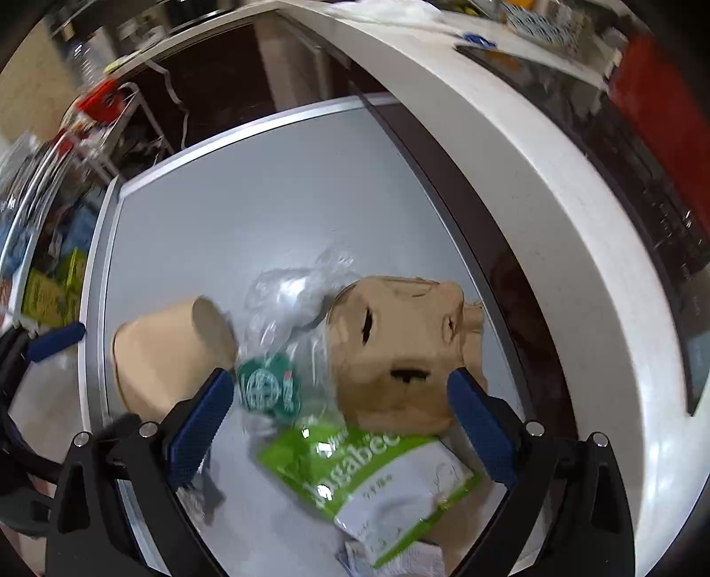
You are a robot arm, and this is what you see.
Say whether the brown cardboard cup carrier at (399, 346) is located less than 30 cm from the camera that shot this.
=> Yes.
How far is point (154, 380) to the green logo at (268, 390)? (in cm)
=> 7.8
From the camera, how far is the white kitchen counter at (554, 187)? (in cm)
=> 7.4
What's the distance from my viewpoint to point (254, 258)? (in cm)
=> 21.2
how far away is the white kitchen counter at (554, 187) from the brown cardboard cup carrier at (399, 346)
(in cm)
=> 10.2
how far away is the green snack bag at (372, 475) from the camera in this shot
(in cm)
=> 13.6
